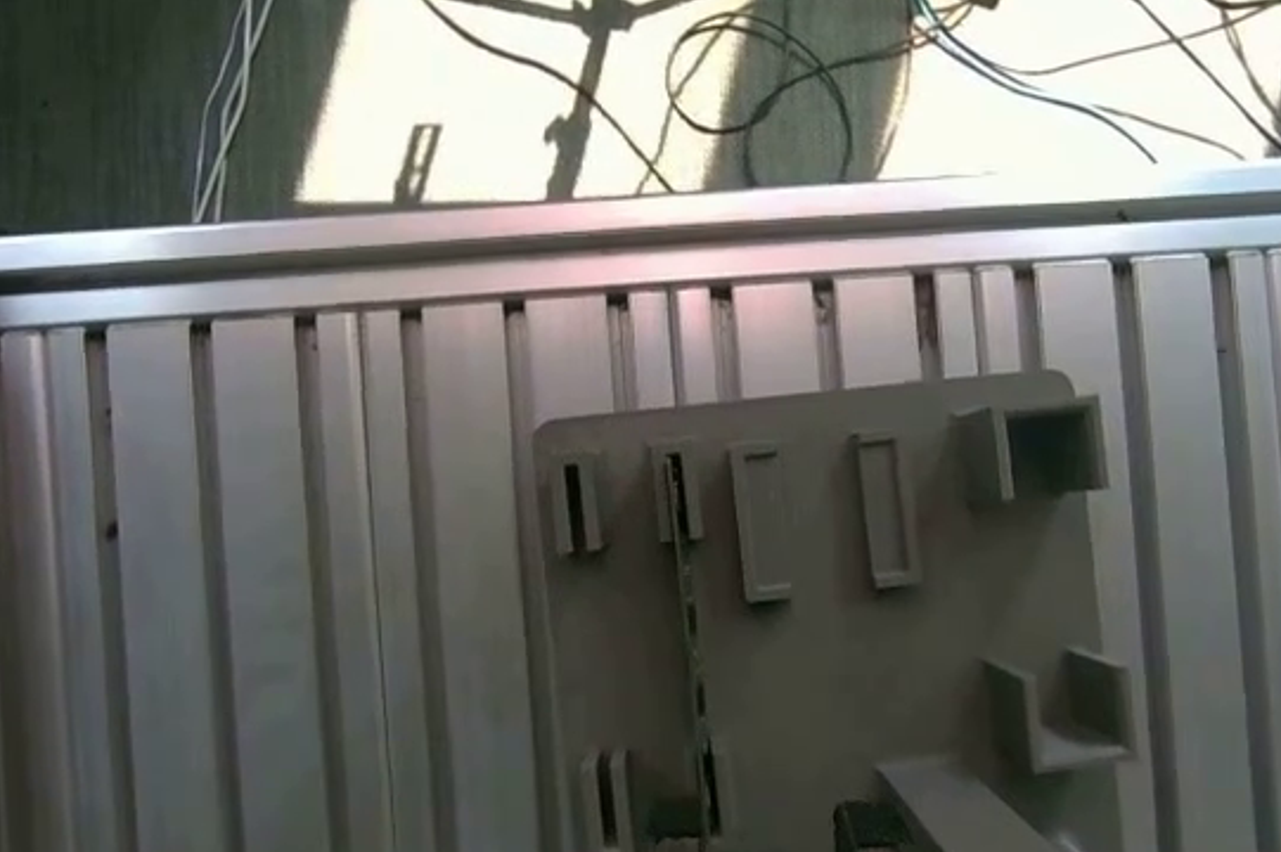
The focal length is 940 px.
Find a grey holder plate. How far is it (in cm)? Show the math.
Location: (891, 536)
Edge pixels: (554, 710), (1100, 653)
Apparent size = √((1100 − 554)² + (710 − 653)²) = 549 px
Actual size ≈ 20.7 cm
Distance from the camera = focal length × actual size / apparent size = 940 × 20.7 / 549 = 35.4 cm
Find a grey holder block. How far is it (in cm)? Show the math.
Location: (1076, 725)
Edge pixels: (993, 720), (1129, 701)
Apparent size = √((1129 − 993)² + (720 − 701)²) = 137 px
Actual size ≈ 4.7 cm
Distance from the camera = focal length × actual size / apparent size = 940 × 4.7 / 137 = 32.2 cm
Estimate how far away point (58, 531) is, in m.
0.352
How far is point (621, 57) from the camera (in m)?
1.203
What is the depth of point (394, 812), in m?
0.353
